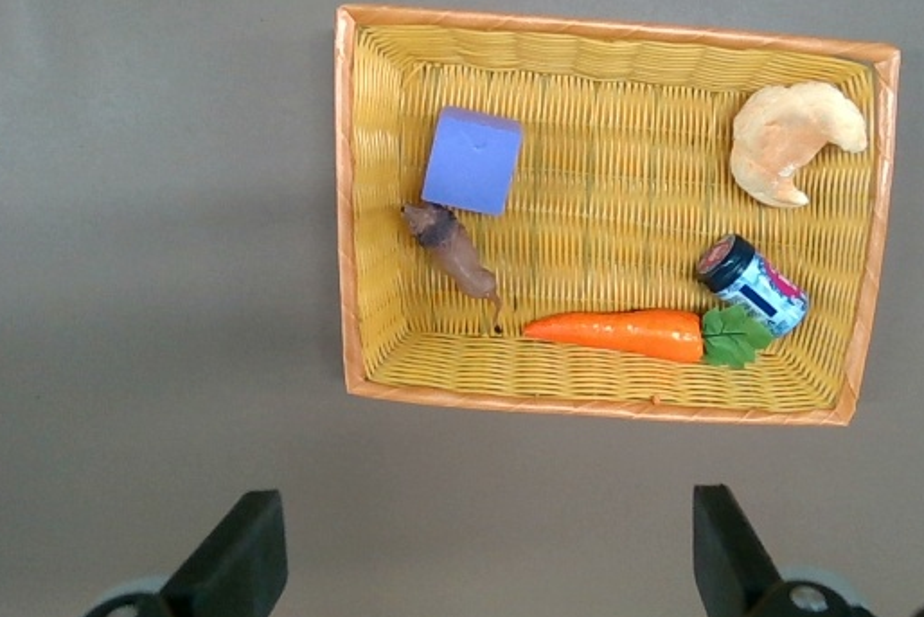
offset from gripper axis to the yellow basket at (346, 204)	left: 0.12 m, up: 0.05 m
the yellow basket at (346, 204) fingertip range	0.36 m
